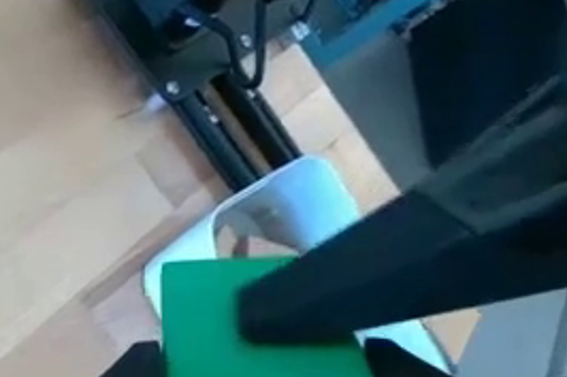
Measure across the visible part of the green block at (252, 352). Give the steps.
Real size ≈ 2.9 cm
Edges: (165, 357), (359, 347)
Size in the image = sqrt((359 - 165)^2 + (357 - 347)^2) = 194 px
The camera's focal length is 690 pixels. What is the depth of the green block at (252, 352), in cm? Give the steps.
Depth = focal length * real size / size in the image = 690 * 2.9 / 194 = 10.3 cm
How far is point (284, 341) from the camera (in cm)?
10.4
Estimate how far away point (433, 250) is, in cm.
9.7
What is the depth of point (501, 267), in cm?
9.5
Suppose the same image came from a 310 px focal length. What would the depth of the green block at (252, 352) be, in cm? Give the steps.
Depth = focal length * real size / size in the image = 310 * 2.9 / 194 = 4.6 cm
